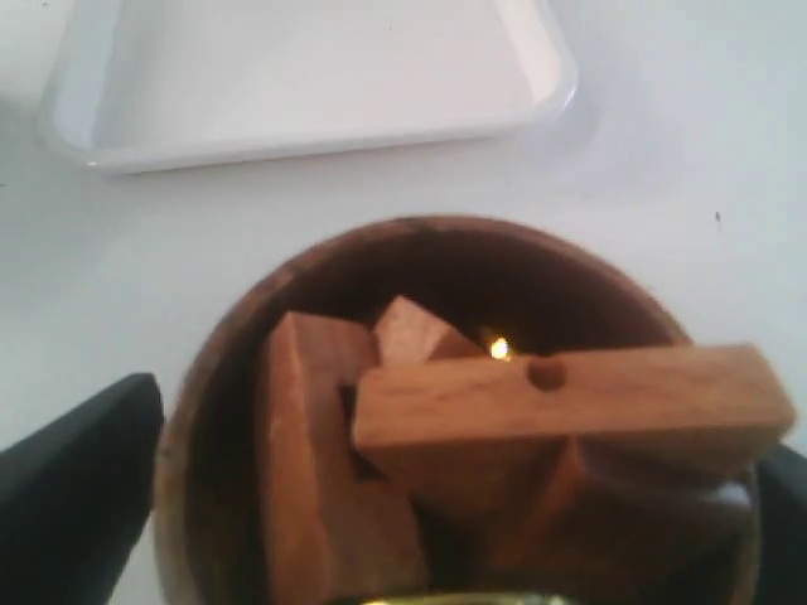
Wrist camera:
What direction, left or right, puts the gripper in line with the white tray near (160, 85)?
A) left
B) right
A

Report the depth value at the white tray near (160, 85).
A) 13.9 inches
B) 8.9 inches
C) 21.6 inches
B

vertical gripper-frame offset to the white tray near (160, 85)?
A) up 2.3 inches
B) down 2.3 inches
A

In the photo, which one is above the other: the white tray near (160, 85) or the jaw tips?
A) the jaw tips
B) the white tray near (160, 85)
B

